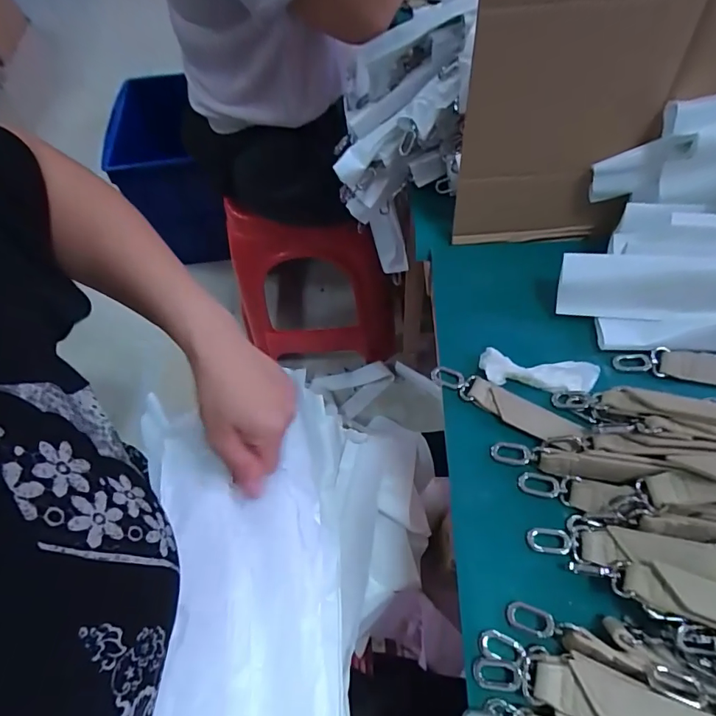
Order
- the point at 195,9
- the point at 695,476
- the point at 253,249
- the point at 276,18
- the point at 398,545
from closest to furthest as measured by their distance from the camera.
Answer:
1. the point at 695,476
2. the point at 398,545
3. the point at 276,18
4. the point at 195,9
5. the point at 253,249

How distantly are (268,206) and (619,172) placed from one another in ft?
2.061

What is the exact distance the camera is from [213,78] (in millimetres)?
710

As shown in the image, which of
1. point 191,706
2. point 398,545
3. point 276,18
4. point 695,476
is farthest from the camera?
point 276,18

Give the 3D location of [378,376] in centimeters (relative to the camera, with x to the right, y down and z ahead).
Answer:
(5.7, 4.9, 124.7)

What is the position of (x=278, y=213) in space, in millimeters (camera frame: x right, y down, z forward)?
(-153, -276, 882)

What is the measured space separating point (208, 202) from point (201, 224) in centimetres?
6.2

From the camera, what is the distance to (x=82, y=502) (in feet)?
0.703

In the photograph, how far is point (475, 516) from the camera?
14.07 inches

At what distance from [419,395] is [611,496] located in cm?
89.1

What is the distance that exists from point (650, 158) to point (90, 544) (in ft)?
1.640

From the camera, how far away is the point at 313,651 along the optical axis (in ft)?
1.072

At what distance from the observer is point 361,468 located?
50.0 centimetres

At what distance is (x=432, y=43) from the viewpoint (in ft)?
1.606

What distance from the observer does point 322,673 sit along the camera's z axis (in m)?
0.324

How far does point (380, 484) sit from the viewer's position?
0.495m

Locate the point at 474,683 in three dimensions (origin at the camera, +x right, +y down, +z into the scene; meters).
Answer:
(0.075, 0.210, 0.297)

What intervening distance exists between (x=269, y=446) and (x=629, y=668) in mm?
267

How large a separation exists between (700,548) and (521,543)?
109 millimetres

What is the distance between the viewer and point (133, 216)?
0.366m

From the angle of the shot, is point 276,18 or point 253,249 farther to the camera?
point 253,249

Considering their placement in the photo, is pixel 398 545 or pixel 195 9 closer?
pixel 398 545

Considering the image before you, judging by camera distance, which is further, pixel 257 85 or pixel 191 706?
pixel 257 85
